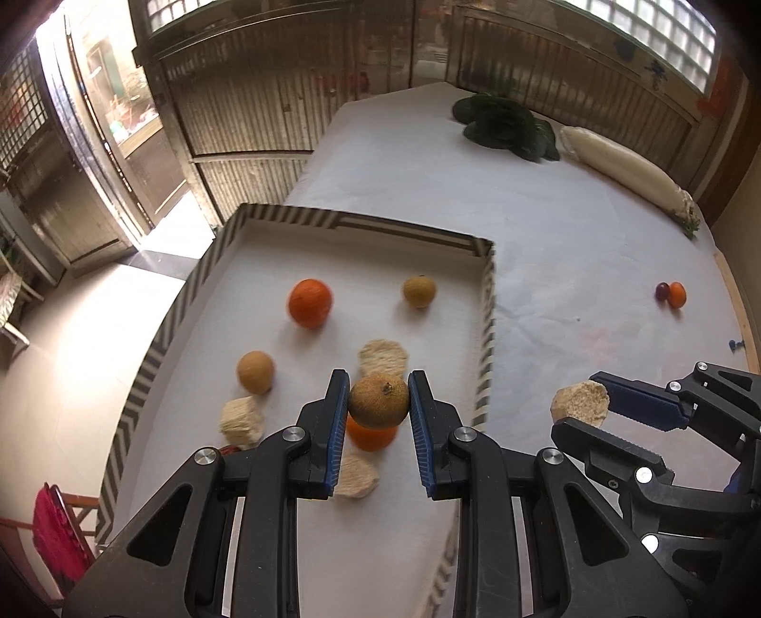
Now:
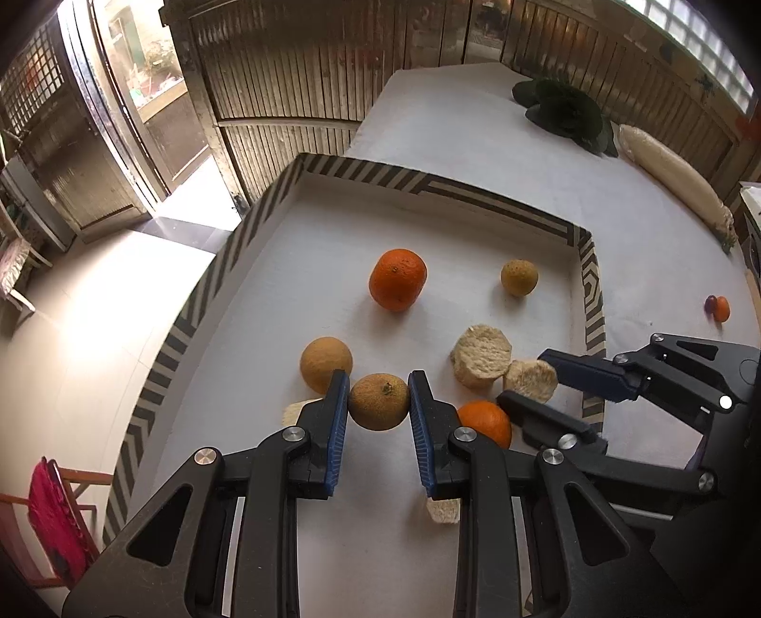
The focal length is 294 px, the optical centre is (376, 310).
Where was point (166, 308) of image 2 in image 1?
hidden
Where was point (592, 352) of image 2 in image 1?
[485, 351]
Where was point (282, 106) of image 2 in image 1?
[250, 141]
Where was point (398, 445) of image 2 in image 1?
hidden
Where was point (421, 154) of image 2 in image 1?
[351, 188]
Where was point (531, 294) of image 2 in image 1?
[433, 305]
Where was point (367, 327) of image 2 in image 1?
[291, 342]
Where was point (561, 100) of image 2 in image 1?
[496, 113]
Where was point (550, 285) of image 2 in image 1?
[457, 294]
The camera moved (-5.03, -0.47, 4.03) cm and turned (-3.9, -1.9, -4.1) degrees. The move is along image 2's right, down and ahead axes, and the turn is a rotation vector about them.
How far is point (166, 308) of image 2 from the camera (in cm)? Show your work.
Same point in image 1: hidden, so can't triangulate
Estimated depth ≈ 106.2 cm
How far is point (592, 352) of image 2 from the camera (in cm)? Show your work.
Same point in image 1: (485, 351)
Lens distortion: too large to triangulate
Estimated depth ≈ 13.3 cm
